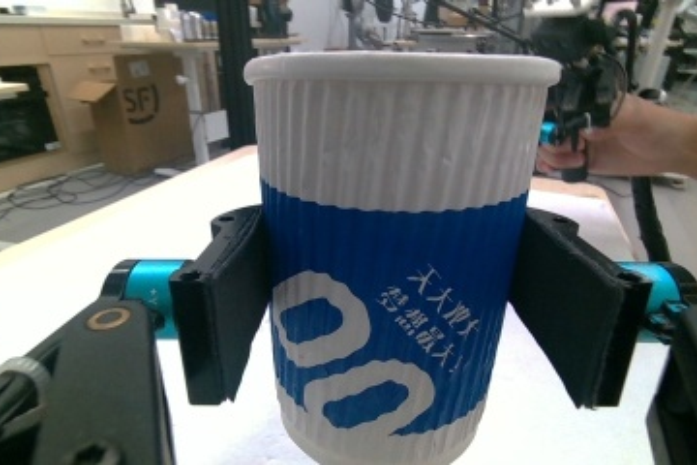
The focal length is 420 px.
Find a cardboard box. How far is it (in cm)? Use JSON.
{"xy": [138, 103], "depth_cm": 230.5}
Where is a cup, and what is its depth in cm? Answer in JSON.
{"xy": [397, 132], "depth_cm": 6.9}
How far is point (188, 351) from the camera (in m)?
0.07
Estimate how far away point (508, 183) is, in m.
0.08
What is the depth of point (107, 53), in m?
2.58
